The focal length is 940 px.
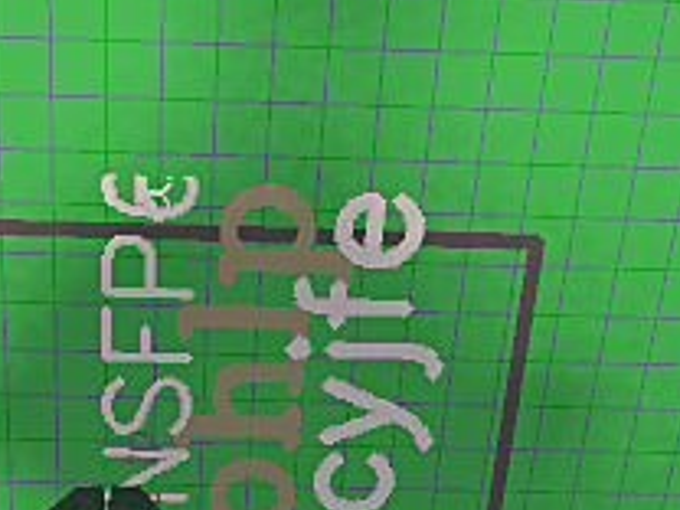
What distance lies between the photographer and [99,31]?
13.9cm

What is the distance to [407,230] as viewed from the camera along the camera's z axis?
0.511 ft

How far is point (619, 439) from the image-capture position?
173mm

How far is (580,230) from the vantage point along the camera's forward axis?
0.161 metres
